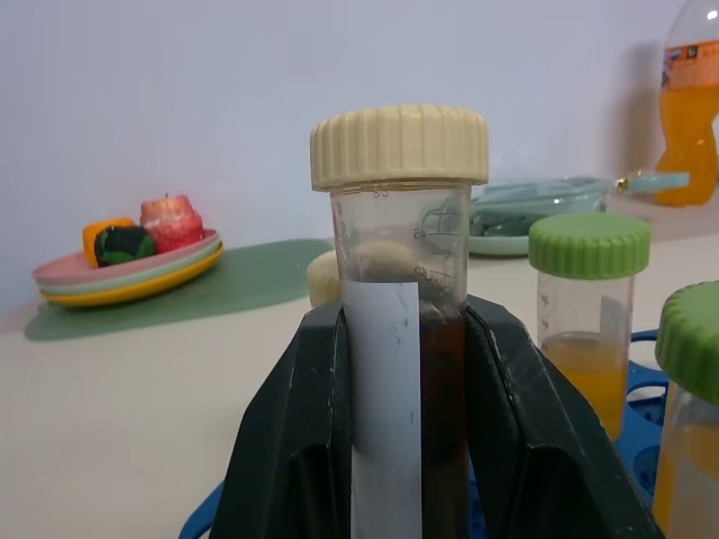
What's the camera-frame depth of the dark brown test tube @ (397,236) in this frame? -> 3.1 in
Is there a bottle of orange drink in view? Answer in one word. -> Yes
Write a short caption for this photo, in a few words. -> Gripper holding a capped tube of dark liquid
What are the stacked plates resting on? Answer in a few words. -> A green mat
